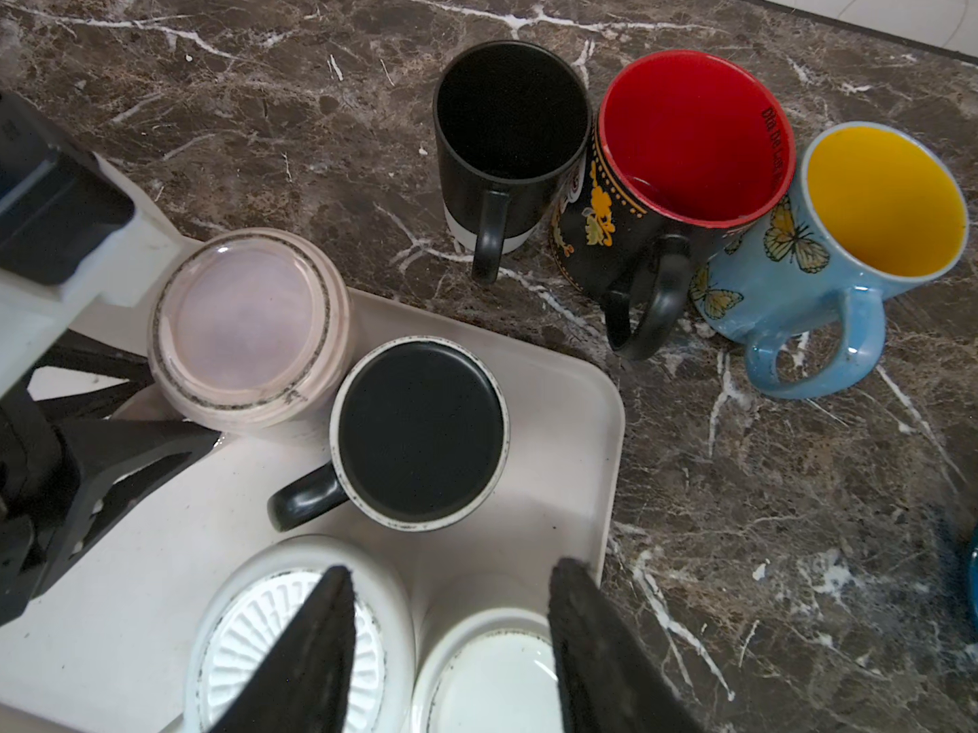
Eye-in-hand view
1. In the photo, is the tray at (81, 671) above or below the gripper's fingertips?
The tray at (81, 671) appears below the gripper's fingertips in the photo.
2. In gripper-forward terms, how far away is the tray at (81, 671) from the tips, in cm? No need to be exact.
About 8 cm.
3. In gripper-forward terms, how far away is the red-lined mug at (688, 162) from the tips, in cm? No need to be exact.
About 26 cm.
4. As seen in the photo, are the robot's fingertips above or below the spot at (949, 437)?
The robot's fingertips appear below the spot at (949, 437) in the photo.
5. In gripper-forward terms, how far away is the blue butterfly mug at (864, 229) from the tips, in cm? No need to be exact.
About 20 cm.
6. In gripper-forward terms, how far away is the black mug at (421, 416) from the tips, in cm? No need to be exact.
About 10 cm.
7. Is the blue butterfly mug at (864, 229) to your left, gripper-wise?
No.
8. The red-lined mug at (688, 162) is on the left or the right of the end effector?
Right, judging by the image.
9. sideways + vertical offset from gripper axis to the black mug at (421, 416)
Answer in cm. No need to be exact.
Move the gripper 1 cm left and 4 cm down.
